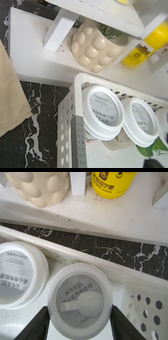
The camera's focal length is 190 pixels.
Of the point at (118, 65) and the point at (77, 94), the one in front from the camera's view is the point at (77, 94).
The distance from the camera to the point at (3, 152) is twenty-four centimetres.
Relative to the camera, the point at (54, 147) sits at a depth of twenty-eight centimetres.
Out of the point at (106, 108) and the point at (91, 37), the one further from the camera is the point at (91, 37).
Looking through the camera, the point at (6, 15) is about thirty-five centimetres away.
